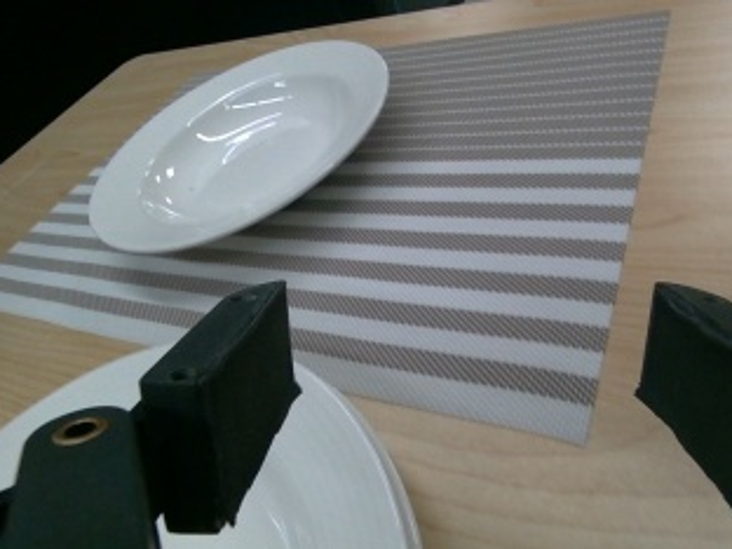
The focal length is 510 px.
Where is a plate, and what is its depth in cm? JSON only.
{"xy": [249, 139], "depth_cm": 37.7}
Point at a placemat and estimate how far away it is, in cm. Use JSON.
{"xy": [446, 252], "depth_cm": 25.4}
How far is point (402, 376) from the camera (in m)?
0.21
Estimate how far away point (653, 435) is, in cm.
17.1
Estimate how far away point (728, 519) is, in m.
0.15
